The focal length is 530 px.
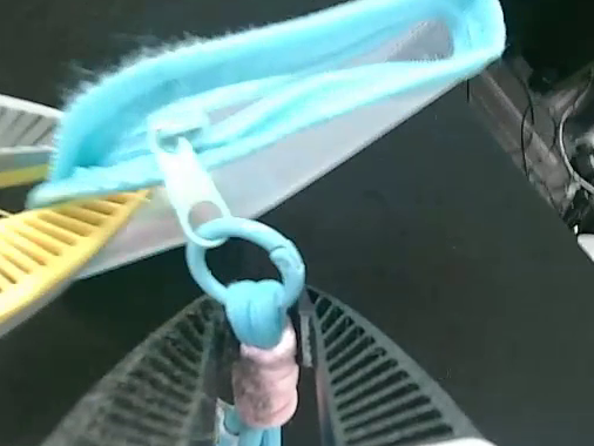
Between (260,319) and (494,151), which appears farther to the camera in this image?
(494,151)

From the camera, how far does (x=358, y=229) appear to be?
1.200ft

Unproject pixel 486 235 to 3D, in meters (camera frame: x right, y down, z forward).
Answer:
(0.145, 0.009, 0.405)

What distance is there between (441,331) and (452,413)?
0.940 ft

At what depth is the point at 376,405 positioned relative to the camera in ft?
0.304

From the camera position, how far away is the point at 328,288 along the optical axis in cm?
34.3

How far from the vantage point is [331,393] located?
0.097 m

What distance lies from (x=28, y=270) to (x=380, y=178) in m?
0.296

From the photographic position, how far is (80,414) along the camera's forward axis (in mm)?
88

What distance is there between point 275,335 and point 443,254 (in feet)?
0.924

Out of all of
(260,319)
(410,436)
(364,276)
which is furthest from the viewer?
(364,276)

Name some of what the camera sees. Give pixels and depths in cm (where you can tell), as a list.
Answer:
- blue cord [251,433]
- pink bead [261,378]: 13.0 cm

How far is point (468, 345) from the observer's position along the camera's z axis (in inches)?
14.44

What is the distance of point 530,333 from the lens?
1.275 ft

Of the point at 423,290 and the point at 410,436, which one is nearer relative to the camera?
the point at 410,436

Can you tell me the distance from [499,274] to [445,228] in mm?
54

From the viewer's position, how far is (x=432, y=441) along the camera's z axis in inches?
3.34

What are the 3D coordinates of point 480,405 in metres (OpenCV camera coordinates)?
(0.123, 0.122, 0.355)
